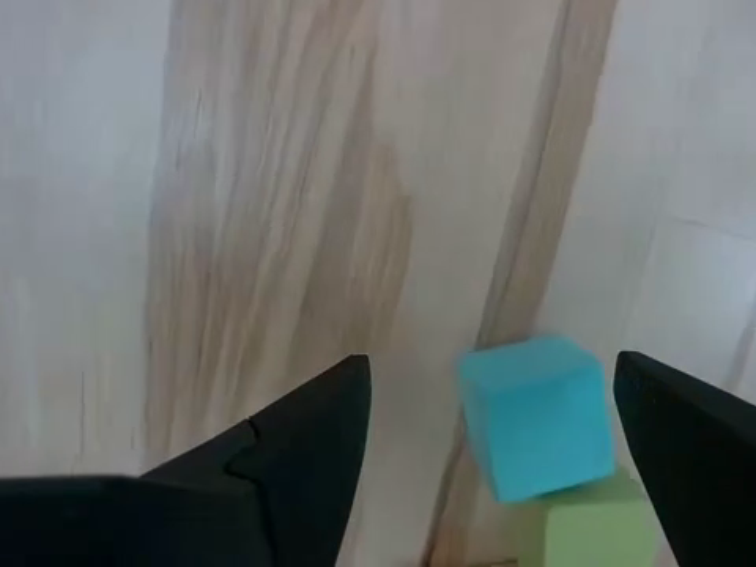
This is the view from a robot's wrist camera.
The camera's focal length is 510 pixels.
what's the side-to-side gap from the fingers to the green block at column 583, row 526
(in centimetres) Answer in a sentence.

Compared with the fingertips, the green block at column 583, row 526 sits off to the side by 2.2 cm to the right.

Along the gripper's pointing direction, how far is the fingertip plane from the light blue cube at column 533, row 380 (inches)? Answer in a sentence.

The forward offset of the light blue cube at column 533, row 380 from the gripper's fingertips along the approach axis is 0.2 in.

